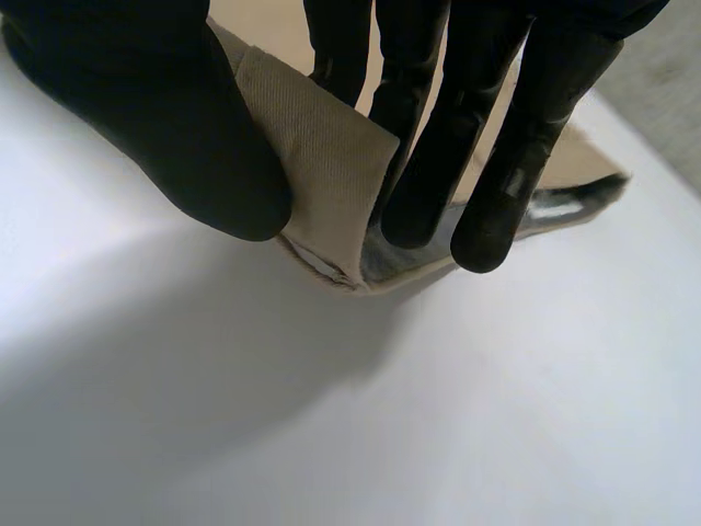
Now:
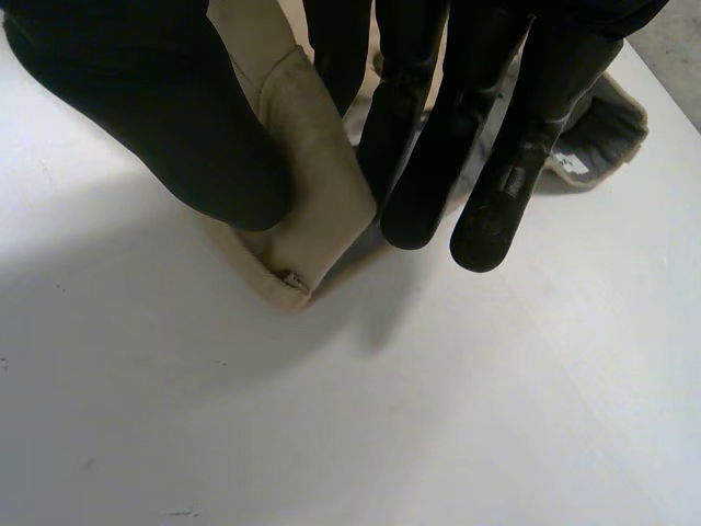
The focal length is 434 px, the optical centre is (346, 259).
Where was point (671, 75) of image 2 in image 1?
[638, 119]
